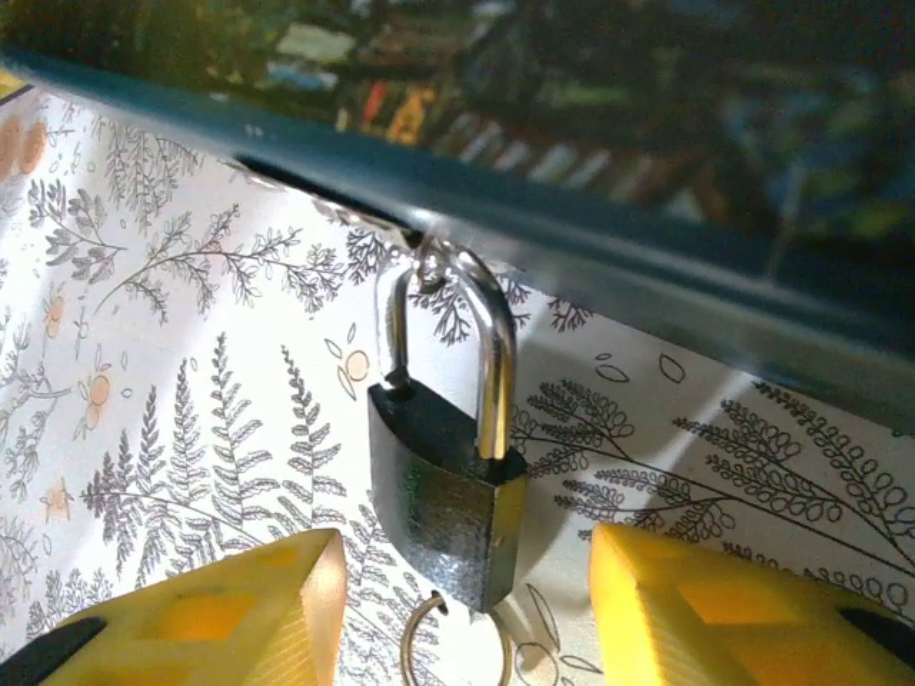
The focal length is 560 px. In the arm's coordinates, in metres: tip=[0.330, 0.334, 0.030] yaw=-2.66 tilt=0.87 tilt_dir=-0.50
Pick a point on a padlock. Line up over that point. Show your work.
Padlock: at (449, 475)
Where the gripper would land: (468, 555)
Error right in the picture ≈ 0.005 m, after correcting for the viewing angle (in raw pixels, the point is left of the landing spot)
Error up in the picture ≈ 0.013 m
Picture right, in the arm's axes = (cos(yaw), sin(yaw)) = (cos(-2.66), sin(-2.66)) = (-0.886, -0.463)
Picture up, in the arm's axes = (-sin(yaw), cos(yaw)) = (0.463, -0.886)
Move = error right × picture right + error up × picture up = 0.005 × (-0.886, -0.463) + 0.013 × (0.463, -0.886) = (0.002, -0.014) m
New position = tip + move = (0.330, 0.334) + (0.002, -0.014) = (0.332, 0.320) m
Distance to move = √(0.002² + (-0.014)²) = 0.014 m
Lined up to begin with (within 0.02 m)? 0.014 < 0.02, so yes
